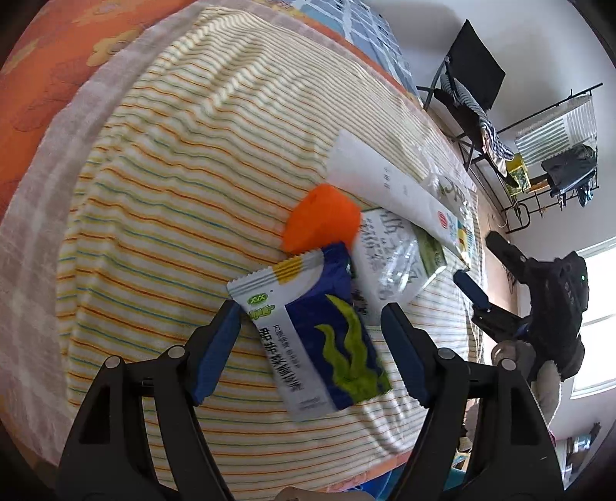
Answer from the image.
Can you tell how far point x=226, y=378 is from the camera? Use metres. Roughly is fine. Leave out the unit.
0.11
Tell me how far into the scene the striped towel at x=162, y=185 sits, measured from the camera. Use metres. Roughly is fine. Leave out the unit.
0.11
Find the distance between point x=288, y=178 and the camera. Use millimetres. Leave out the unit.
158
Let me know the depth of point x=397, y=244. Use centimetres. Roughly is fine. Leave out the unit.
14
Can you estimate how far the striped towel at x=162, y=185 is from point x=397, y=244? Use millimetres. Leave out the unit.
144
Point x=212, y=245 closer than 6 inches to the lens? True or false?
true
